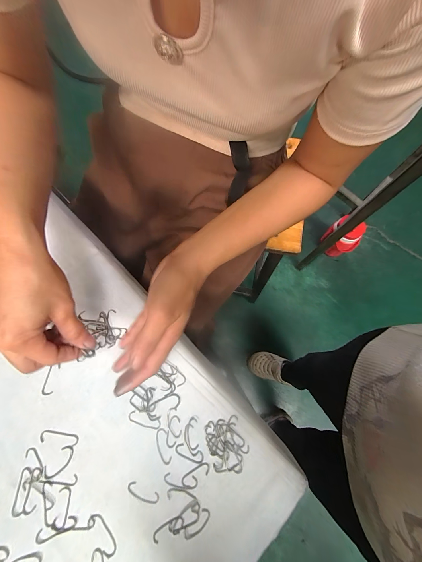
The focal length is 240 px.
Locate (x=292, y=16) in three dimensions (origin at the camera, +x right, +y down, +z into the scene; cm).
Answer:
(4.7, -15.0, 13.3)

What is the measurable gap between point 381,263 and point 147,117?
3.948ft

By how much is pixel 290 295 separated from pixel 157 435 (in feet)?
3.194

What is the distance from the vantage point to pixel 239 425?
0.272 m

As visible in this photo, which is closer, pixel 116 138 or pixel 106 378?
pixel 106 378

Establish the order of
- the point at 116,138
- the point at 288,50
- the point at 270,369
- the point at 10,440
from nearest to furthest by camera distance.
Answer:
the point at 288,50 → the point at 10,440 → the point at 116,138 → the point at 270,369

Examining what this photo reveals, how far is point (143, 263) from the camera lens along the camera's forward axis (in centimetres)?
49.5

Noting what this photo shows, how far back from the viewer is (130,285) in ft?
1.053

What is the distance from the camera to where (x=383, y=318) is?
98.2 centimetres

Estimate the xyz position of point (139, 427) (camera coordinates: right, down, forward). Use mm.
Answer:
(-81, 170, 275)

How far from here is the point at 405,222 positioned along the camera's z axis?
4.297ft

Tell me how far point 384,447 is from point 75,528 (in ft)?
1.062

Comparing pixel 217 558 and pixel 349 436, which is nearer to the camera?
pixel 217 558

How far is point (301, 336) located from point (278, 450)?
2.730 ft

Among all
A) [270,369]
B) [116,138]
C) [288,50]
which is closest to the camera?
[288,50]

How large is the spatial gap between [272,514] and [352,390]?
17.3 cm

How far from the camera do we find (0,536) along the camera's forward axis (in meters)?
0.251

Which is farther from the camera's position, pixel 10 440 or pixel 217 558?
pixel 10 440

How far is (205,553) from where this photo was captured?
0.793 ft

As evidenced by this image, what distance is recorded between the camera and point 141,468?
0.265 meters

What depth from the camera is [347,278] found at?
3.674ft

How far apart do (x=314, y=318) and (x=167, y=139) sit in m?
0.979

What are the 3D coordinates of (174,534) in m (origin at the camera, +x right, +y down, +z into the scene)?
(-0.037, 0.266, 0.247)
